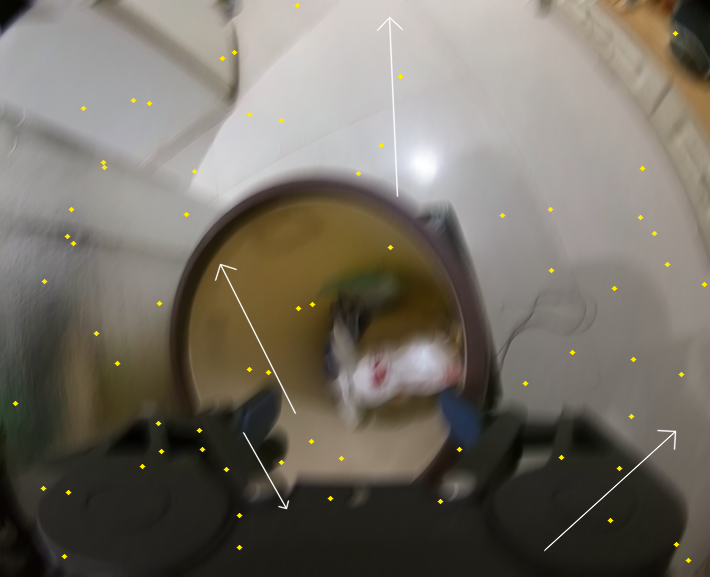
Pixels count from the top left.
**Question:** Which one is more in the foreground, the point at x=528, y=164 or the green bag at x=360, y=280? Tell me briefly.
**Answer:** It's the green bag at x=360, y=280.

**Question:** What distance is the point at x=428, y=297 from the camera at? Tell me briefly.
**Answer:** Maybe 38.6cm.

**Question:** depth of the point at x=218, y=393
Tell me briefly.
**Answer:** The camera is 28.2cm from the point at x=218, y=393.

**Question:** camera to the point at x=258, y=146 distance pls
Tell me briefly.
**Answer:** Roughly 91.3cm from the viewpoint.

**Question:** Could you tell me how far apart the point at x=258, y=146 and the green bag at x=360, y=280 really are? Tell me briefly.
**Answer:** Approximately 72.9cm.

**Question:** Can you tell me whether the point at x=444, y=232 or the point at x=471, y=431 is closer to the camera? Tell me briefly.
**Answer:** I'd say the point at x=471, y=431.

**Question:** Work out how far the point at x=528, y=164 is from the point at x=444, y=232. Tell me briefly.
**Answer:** Estimated: 38.8cm.

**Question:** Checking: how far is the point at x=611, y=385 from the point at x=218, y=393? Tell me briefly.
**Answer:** Just about 73.4cm.

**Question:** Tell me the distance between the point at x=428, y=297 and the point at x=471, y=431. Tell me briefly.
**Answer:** I'd say 30.0cm.

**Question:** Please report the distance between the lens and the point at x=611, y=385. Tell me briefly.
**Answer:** I'd say 53.6cm.

